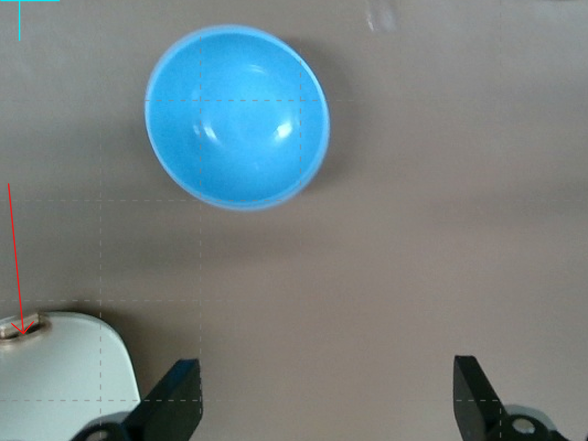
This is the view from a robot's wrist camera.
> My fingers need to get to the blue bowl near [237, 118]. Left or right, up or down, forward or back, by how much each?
9 cm left / 12 cm up / 21 cm forward
